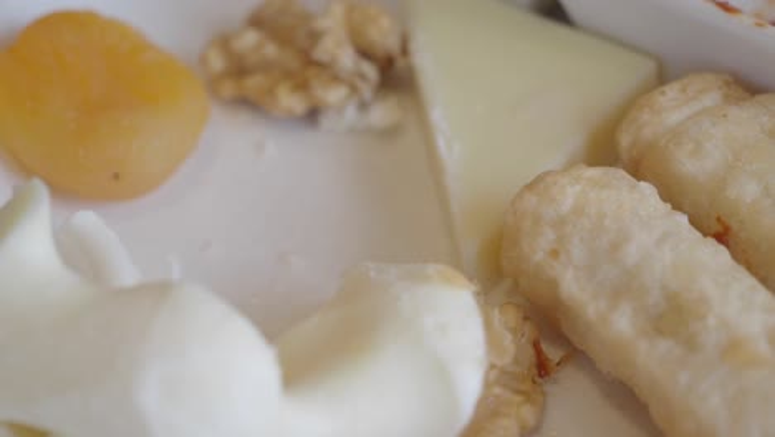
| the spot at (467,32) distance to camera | 28.3 cm |
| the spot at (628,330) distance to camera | 23.2 cm |
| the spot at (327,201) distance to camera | 27.6 cm |
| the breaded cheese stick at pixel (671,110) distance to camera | 26.0 cm |
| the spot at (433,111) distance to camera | 27.4 cm |
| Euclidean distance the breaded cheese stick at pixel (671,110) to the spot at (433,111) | 4.0 cm |
